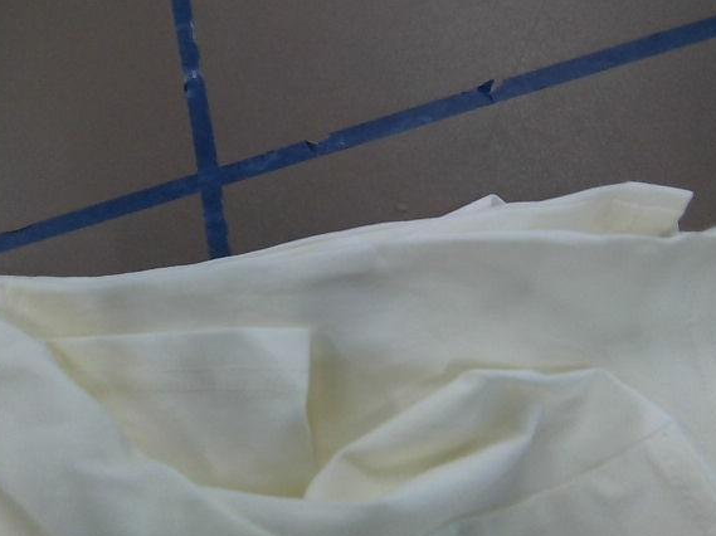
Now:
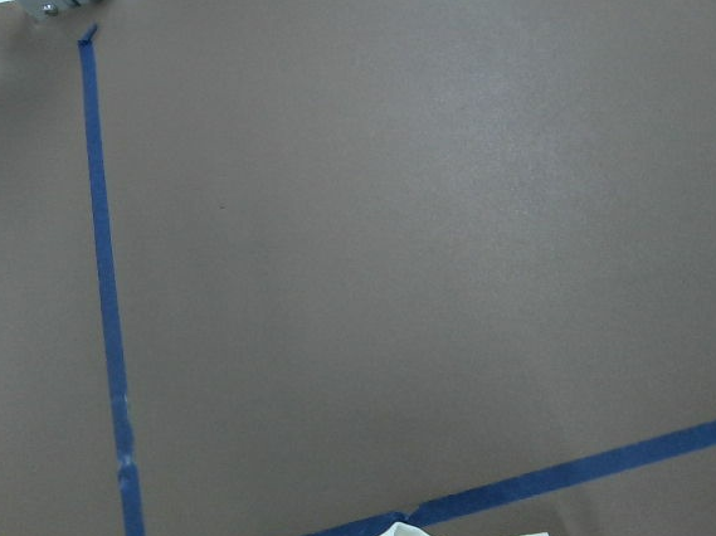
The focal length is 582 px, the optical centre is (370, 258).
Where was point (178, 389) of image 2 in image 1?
[245, 12]
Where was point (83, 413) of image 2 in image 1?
[147, 40]
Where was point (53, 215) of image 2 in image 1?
out of view
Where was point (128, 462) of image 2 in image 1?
[195, 76]
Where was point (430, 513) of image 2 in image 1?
[512, 88]
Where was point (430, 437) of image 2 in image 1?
[514, 26]
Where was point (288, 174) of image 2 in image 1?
out of view
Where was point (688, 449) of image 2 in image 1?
out of view
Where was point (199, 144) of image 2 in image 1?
out of view
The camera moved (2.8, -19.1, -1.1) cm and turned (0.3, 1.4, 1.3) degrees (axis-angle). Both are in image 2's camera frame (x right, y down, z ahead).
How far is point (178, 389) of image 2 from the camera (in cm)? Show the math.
Match in image 1: (245, 12)
Lens distortion: small
Without the rotation = (245, 12) rotated by (-0.3, -1.4, -1.3) degrees = (225, 17)
Shift in y = 17 − 389 = -372 px
Pixels from centre = 17 − 258 = -241 px
Depth = (focal length × move down − pixels from centre × move ahead) / shift = (582 × (-19.1) − (-241) × (-1.1)) / (-372) = (-11116.2 − 265.1) / (-372) = -11381.3 / (-372) = 30.6 cm
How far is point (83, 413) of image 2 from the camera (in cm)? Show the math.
Match in image 1: (147, 40)
Lens distortion: small
Without the rotation = (147, 40) rotated by (-0.3, -1.4, -1.3) degrees = (126, 47)
Shift in y = 47 − 413 = -366 px
Pixels from centre = 47 − 258 = -211 px
Depth = (focal length × move down − pixels from centre × move ahead) / shift = (582 × (-19.1) − (-211) × (-1.1)) / (-366) = (-11116.2 − 232.1) / (-366) = -11348.3 / (-366) = 31.0 cm
